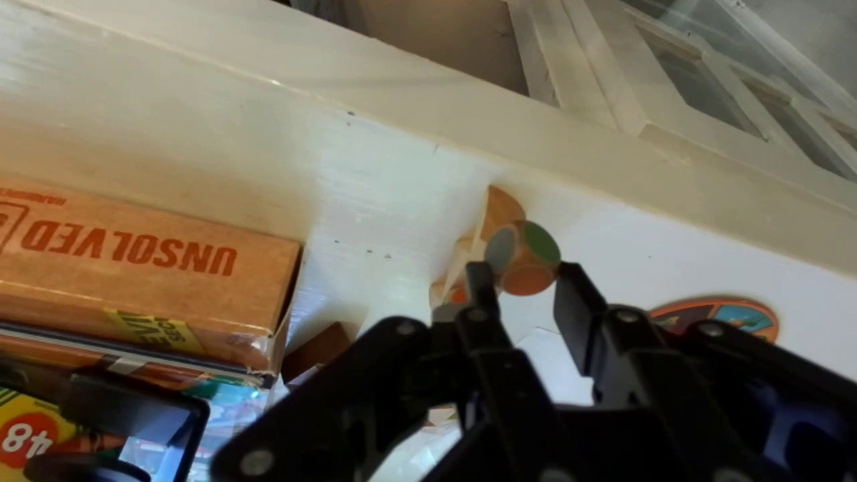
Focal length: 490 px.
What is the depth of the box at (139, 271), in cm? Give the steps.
True size: about 5.5 cm
Endpoints: (125, 341), (153, 209)
Size in the image = sqrt((153 - 125)^2 + (341 - 209)^2) = 135 px
Depth = focal length * true size / size in the image = 490 * 5.5 / 135 = 20.0 cm
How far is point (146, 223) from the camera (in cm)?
20.4
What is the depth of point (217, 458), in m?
0.081
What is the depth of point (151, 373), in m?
0.197
